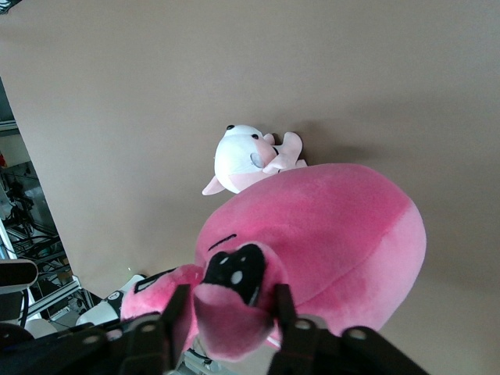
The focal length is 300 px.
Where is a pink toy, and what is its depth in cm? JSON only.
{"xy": [332, 230], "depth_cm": 18.4}
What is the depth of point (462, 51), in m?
0.39
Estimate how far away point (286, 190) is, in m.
0.21
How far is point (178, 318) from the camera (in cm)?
13.2
